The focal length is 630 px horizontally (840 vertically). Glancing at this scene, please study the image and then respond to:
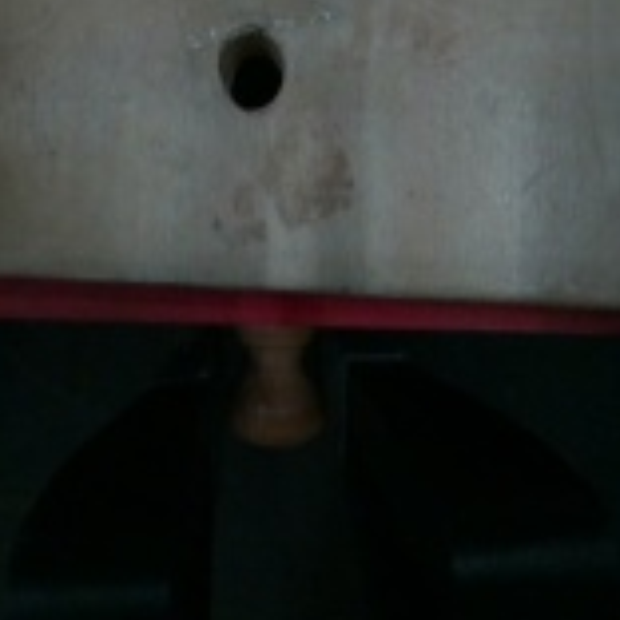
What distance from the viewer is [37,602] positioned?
6.8 centimetres

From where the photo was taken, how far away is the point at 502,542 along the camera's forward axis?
0.075 m

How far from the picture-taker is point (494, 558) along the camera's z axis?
74 millimetres

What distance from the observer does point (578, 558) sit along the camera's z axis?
0.075 meters

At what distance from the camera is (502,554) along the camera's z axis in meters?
0.074
